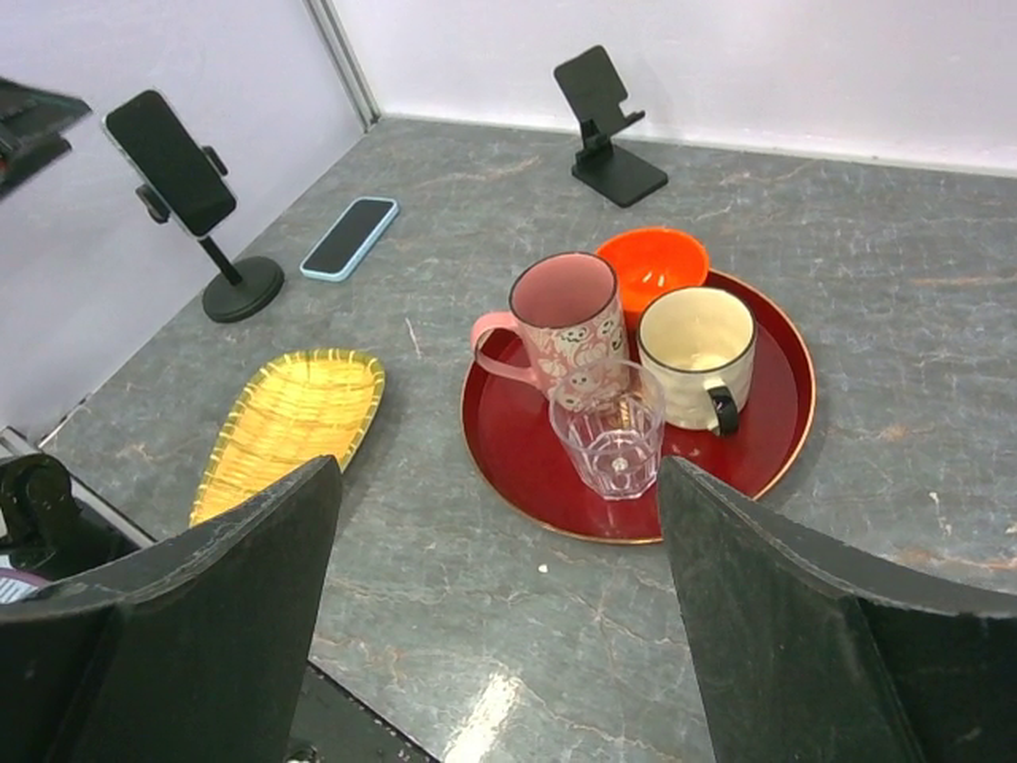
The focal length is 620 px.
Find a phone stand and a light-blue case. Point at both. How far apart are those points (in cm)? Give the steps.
Phone stand: at (612, 170), depth ≈ 76.6 cm
Light-blue case: at (386, 221), depth ≈ 82.8 cm
Gap in the image plane ≈ 29.5 cm
Depth gap = 82.8 - 76.6 = 6.2 cm
Distance = √(gap in the image plane² + depth gap²) = √(29.5² + 6.2²) = 30.1 cm
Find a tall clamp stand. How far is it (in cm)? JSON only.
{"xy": [245, 285], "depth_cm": 80.9}
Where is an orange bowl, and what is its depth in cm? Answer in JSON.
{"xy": [655, 261], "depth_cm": 59.6}
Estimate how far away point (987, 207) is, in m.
0.588
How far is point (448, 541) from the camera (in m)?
0.521
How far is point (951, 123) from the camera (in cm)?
62.9
